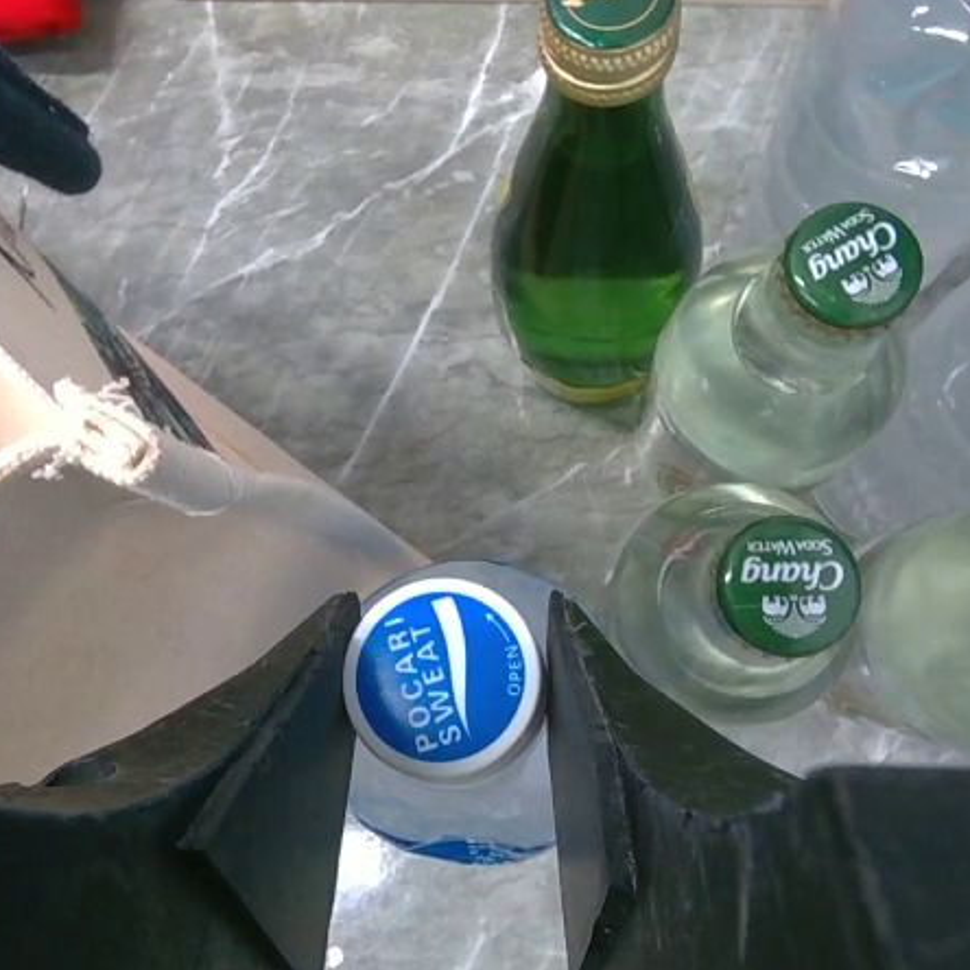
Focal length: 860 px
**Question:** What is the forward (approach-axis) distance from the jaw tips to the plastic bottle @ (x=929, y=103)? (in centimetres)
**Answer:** 10.1

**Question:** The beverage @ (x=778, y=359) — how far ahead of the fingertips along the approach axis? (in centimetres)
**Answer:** 6.9

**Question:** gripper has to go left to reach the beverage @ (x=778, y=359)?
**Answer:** no

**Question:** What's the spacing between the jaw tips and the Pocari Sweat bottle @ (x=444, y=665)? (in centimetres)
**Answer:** 2.3

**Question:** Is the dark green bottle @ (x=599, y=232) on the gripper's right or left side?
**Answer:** right

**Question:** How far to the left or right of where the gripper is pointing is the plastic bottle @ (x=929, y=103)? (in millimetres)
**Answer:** 99 right

